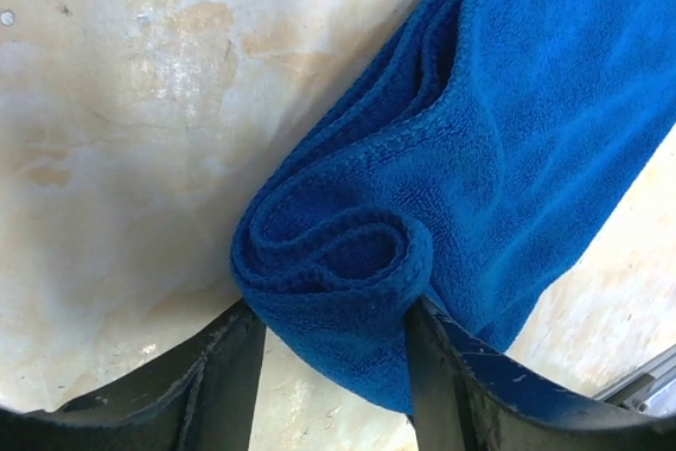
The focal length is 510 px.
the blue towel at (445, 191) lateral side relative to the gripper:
right
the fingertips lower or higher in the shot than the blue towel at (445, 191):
lower
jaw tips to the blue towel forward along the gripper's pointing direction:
30 millimetres
